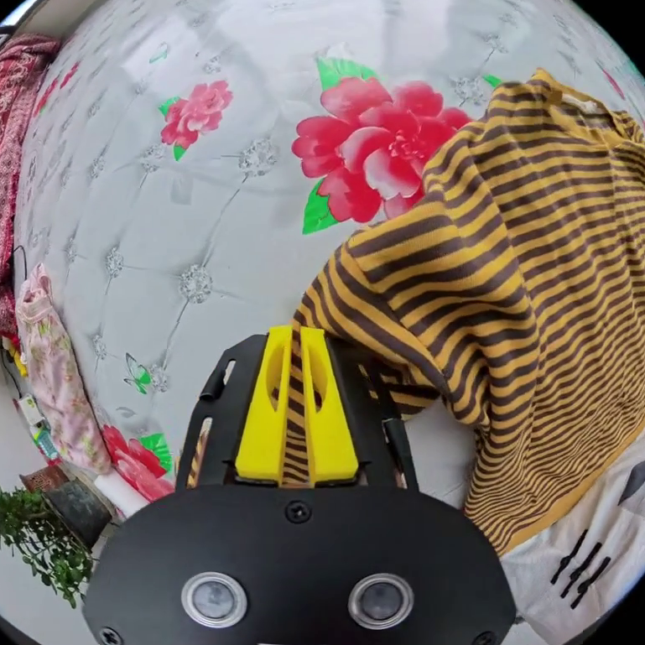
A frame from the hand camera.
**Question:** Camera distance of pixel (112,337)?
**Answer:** 19cm

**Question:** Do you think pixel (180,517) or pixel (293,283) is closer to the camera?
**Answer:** pixel (180,517)

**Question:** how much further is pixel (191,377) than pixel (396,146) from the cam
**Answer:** 6cm

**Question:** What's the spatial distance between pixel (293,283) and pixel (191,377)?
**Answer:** 13cm

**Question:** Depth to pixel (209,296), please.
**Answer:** 17cm

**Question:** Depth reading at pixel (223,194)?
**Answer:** 15cm

